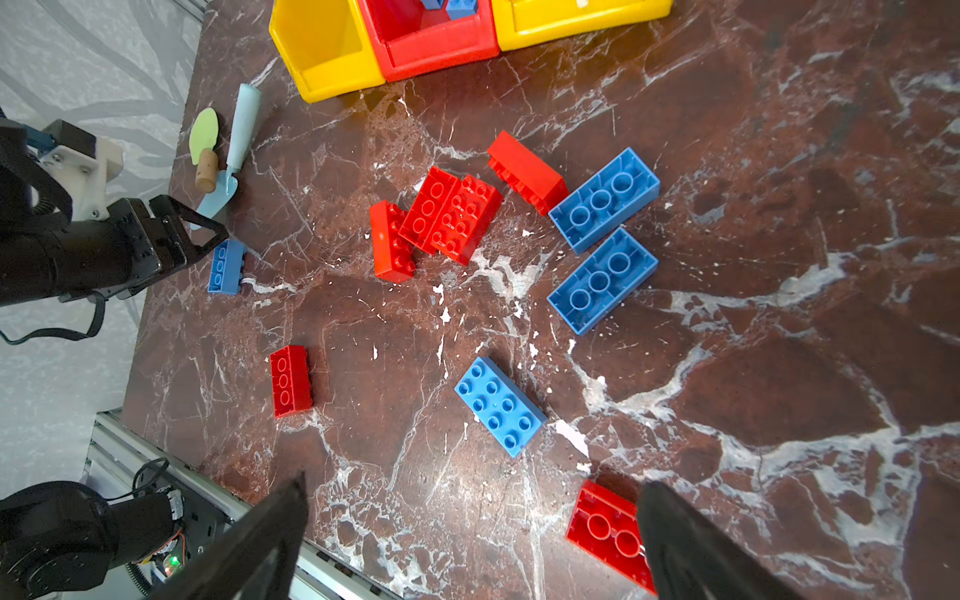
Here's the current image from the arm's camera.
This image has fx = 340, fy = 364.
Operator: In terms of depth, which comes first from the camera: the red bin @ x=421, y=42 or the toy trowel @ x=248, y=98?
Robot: the red bin
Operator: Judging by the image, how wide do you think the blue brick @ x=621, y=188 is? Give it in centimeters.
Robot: 3.7cm
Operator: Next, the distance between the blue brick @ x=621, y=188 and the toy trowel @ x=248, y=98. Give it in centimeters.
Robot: 48.4cm
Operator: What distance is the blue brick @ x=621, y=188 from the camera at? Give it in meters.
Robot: 0.233m
